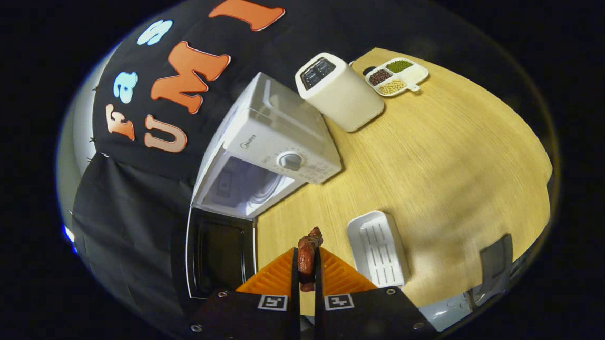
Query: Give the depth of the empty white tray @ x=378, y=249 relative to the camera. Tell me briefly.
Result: The camera is separated from the empty white tray @ x=378, y=249 by 244mm.
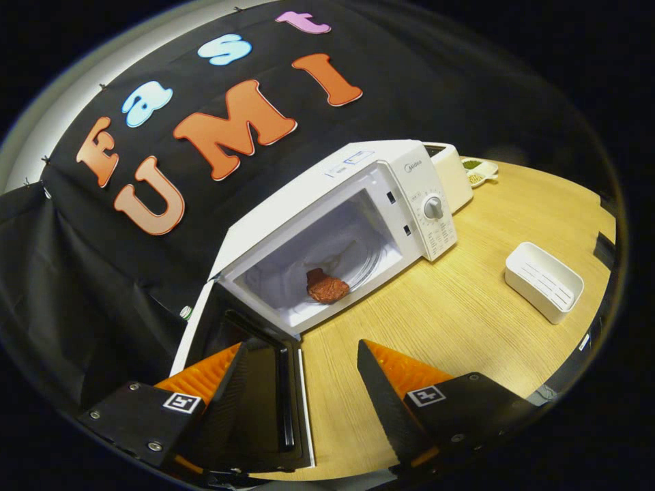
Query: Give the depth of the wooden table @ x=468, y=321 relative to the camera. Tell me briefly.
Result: The camera is separated from the wooden table @ x=468, y=321 by 282mm.
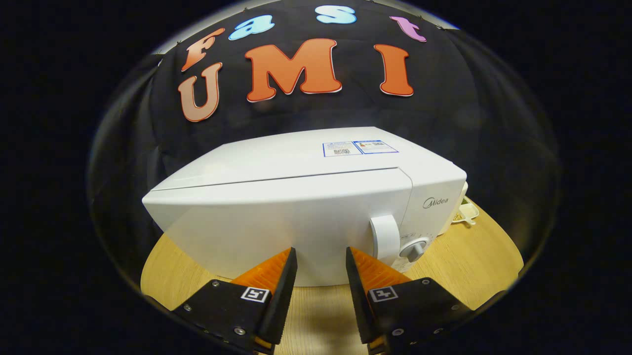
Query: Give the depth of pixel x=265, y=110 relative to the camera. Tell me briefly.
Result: The camera is separated from pixel x=265, y=110 by 516mm.
